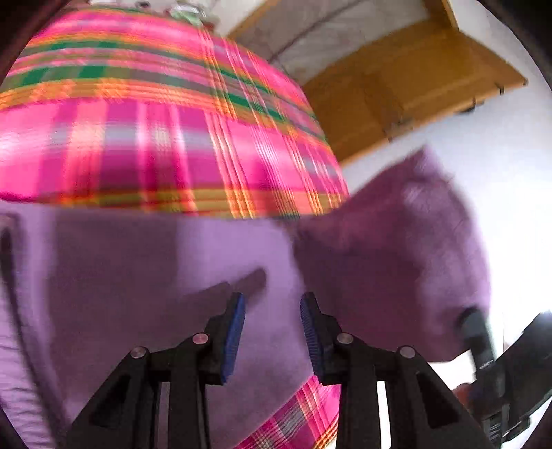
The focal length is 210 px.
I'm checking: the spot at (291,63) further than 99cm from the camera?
Yes
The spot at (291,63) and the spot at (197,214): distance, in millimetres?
1825
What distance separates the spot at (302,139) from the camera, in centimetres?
34.7
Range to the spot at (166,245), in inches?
4.6
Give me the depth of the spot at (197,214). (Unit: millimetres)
155
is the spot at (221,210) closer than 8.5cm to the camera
No
